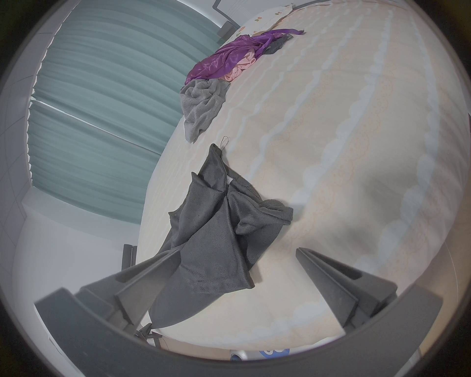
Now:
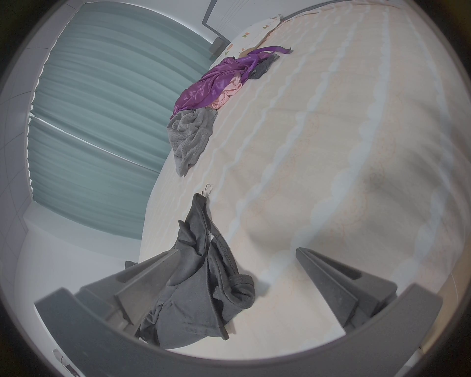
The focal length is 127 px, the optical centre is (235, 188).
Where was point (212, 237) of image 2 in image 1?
[231, 180]
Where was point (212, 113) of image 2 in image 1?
[224, 84]
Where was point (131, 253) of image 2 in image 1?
[130, 237]
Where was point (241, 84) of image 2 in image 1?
[255, 59]
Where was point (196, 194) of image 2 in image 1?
[213, 145]
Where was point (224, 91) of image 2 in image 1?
[238, 65]
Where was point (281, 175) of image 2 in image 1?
[304, 111]
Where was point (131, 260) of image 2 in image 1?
[130, 243]
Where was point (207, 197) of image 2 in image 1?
[224, 149]
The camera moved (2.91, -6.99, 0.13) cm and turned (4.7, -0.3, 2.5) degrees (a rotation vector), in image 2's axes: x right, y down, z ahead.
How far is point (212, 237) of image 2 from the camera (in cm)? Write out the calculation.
Same point in image 1: (231, 180)
Lens distortion: small
Without the rotation = (231, 180) rotated by (-4.7, 0.3, -2.5) degrees = (232, 191)
Parallax in y = 191 - 237 = -46 px
Pixels from centre = 191 - 188 = 3 px
Depth = (focal length * move down - pixels from centre * move ahead) / parallax = (127 * (-6.99) - 3 * 0.13) / (-46) = (-887.73 - 0.39) / (-46) = -888.12 / (-46) = 19.3 cm
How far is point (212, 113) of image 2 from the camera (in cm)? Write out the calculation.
Same point in image 1: (224, 84)
Lens distortion: too large to triangulate
Depth by eye ≈ 38.4 cm
